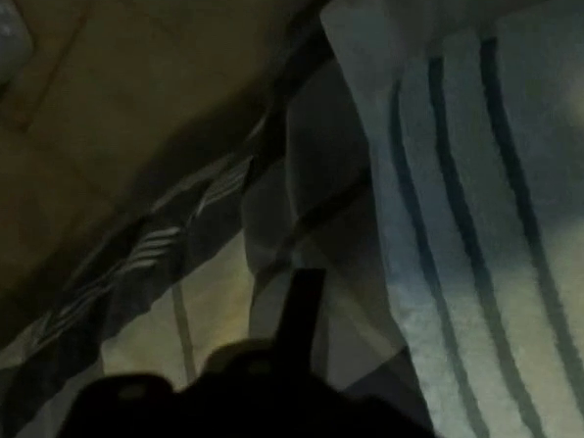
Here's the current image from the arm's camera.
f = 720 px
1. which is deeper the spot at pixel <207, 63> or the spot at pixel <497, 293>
I think the spot at pixel <207, 63>.
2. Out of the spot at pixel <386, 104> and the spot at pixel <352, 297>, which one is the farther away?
The spot at pixel <352, 297>.
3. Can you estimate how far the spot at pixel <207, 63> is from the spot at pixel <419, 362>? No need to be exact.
Best guess: 87cm.
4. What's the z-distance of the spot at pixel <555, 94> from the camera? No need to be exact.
The depth is 24cm.
